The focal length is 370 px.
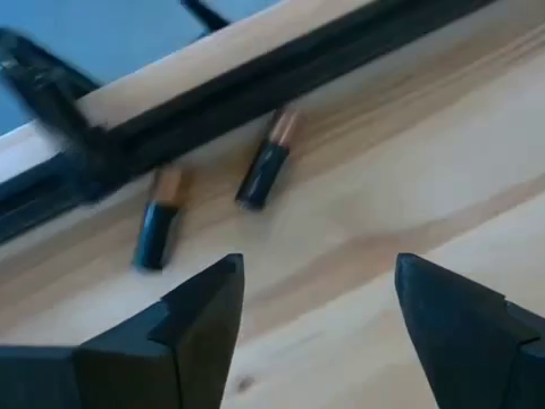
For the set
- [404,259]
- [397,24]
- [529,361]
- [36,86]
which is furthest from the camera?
[397,24]

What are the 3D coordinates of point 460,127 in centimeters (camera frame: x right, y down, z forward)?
(9.0, -3.7, 17.1)

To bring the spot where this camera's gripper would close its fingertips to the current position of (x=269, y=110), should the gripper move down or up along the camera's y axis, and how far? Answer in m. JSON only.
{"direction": "up", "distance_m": 0.064}

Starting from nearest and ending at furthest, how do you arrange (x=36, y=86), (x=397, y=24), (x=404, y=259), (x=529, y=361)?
(x=529, y=361) < (x=404, y=259) < (x=36, y=86) < (x=397, y=24)

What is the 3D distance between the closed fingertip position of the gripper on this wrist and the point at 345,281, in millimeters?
70

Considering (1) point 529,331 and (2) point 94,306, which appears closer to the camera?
(1) point 529,331

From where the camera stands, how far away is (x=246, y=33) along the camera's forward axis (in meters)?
0.16

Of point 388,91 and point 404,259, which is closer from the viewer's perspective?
point 404,259

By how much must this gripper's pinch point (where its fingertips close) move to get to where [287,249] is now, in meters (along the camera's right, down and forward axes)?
(-0.009, 0.001, 0.066)

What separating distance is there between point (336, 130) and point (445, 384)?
0.12 meters

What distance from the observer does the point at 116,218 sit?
17.8cm

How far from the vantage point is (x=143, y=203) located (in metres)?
0.18

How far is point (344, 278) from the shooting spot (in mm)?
174

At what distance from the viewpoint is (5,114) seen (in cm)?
17.9

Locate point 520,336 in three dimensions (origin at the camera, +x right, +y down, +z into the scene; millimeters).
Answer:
(41, 22, 59)

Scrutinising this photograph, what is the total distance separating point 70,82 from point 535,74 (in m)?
0.21

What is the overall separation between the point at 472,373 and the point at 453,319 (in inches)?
0.42

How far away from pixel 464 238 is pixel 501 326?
4.78 inches

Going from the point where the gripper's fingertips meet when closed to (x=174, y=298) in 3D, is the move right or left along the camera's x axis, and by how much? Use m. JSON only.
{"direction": "left", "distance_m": 0.036}

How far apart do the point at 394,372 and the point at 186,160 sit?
14.2 centimetres

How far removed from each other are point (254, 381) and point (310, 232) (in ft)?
0.25

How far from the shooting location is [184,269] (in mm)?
176

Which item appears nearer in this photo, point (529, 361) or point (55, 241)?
point (529, 361)

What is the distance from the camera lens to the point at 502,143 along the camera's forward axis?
0.17 meters

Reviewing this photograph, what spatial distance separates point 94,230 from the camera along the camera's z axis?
178mm

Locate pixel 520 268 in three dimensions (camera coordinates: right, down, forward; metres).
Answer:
(0.120, 0.031, 0.171)

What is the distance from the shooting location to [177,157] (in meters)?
0.17
